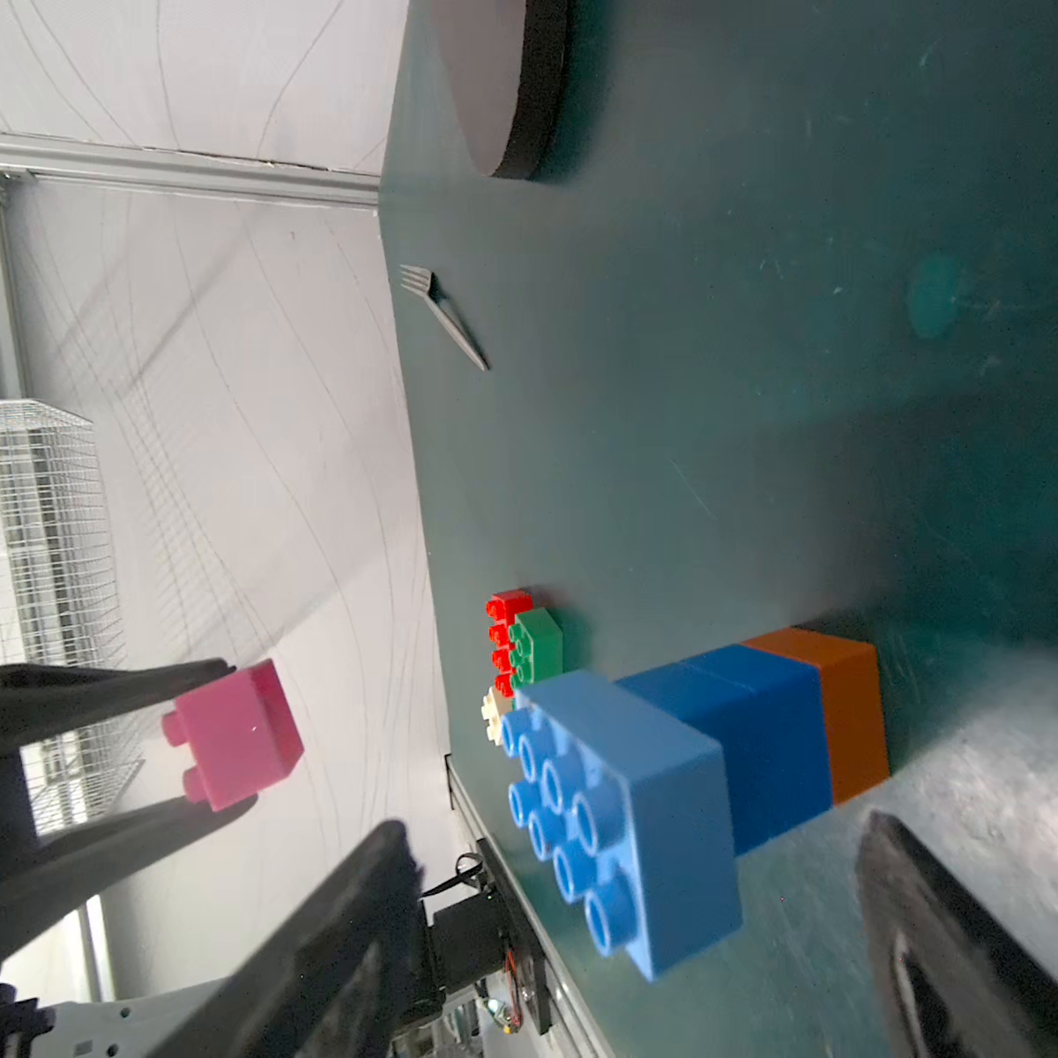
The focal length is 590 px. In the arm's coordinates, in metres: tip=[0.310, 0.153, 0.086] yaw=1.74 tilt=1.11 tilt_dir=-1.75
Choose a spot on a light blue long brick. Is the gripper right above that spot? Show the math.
Light blue long brick: at (622, 815)
Spot straight below the gripper: (620, 860)
Offset right in the image ≈ 0.000 m
Offset up in the image ≈ 0.007 m
Image right, in the arm's axes = (cos(yaw), sin(yaw)) = (cos(1.74), sin(1.74)) = (-0.168, 0.986)
Image up, in the arm's axes = (-sin(yaw), cos(yaw)) = (-0.986, -0.168)
Move = offset right × image right + offset up × image up = 0.000 × (-0.168, 0.986) + 0.007 × (-0.986, -0.168) = (-0.007, -0.001) m
Target = tip + move = (0.310, 0.153) + (-0.007, -0.001) = (0.303, 0.152) m
Distance to move = √((-0.007)² + (-0.001)²) = 0.007 m
Lined up (within 0.02 m)? 0.007 < 0.02, so yes
